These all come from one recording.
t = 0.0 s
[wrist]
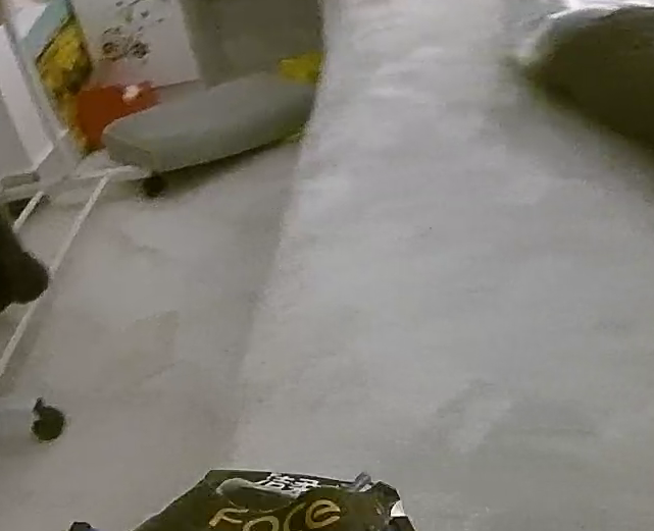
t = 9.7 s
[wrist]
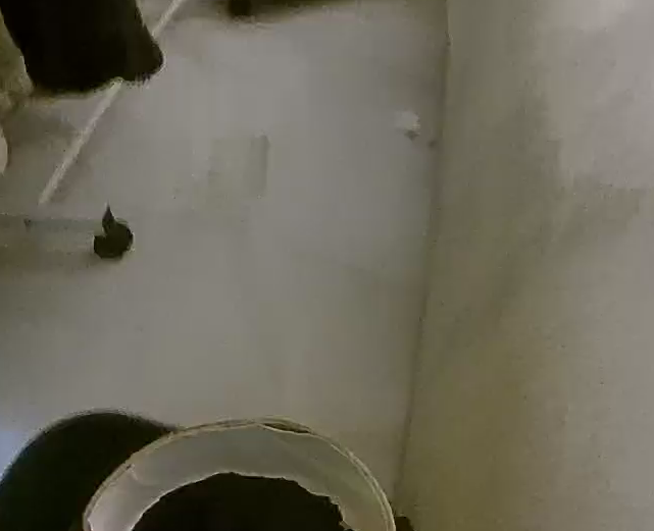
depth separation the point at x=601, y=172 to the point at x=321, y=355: 435mm.
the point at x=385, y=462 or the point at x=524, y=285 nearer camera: The point at x=524, y=285.
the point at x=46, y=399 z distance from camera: 621mm.
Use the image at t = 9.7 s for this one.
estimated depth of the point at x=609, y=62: 258mm.
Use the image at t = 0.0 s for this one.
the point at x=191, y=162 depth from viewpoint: 1286mm.
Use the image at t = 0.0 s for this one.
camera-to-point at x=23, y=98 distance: 1219mm.
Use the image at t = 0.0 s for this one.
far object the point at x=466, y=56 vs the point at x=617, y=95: The point at x=466, y=56.
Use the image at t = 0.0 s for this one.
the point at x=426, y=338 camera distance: 281mm.
